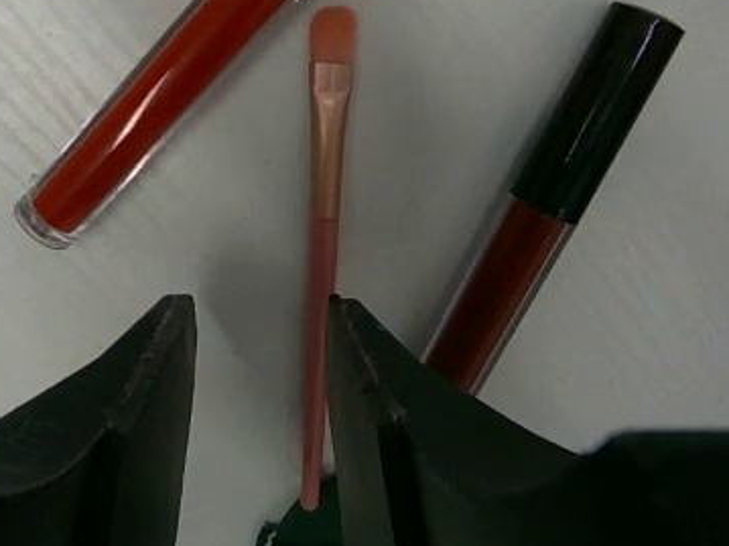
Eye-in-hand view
Q: Work out how far the point at (x=120, y=372) is from the camera's viewpoint. I need it in cm.
A: Looks like 10.0 cm.
Q: Work out how far the point at (x=19, y=90) is from the camera's viewpoint. I need it in cm.
A: Looks like 14.0 cm.
Q: Work out how far the point at (x=122, y=216) is from the camera's viewpoint. I need it in cm.
A: Looks like 15.2 cm.
Q: Work out how far the thin pink brush @ (x=323, y=222) is from the camera's viewpoint. I need it in cm.
A: Looks like 15.3 cm.
Q: Work out how far the red lip gloss @ (x=222, y=17) is from the camera's viewpoint. I need it in cm.
A: Looks like 13.0 cm.
Q: Work out how far the point at (x=143, y=297) is from the camera's viewpoint. I need it in cm.
A: Looks like 15.9 cm.
Q: nearer the camera? the point at (x=435, y=447) or the point at (x=29, y=181)
A: The point at (x=435, y=447) is in front.
